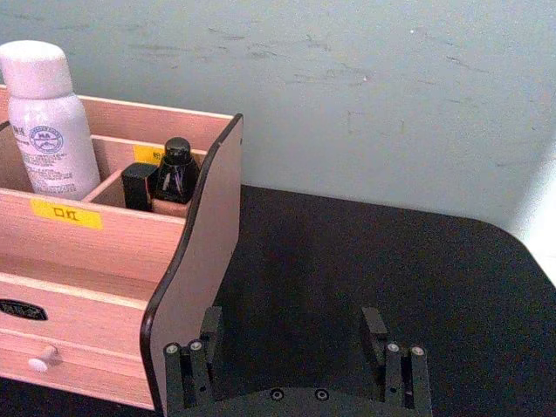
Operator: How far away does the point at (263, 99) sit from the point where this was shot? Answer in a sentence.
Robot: From the lens, the point at (263, 99) is about 40.8 cm away.
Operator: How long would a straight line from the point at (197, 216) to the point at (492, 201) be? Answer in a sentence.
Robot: A string stretched from the point at (197, 216) to the point at (492, 201) would measure 39.2 cm.
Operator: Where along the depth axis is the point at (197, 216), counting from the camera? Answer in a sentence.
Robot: Seen from the camera, the point at (197, 216) lies at a depth of 21.5 cm.
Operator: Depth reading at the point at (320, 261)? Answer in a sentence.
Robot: Seen from the camera, the point at (320, 261) lies at a depth of 35.5 cm.
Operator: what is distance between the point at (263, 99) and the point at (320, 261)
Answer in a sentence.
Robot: The distance from the point at (263, 99) to the point at (320, 261) is 20.1 cm.
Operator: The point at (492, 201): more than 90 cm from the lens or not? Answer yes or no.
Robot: No.
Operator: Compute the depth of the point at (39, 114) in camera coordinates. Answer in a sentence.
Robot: Judging by eye, the point at (39, 114) is 21.0 cm from the camera.
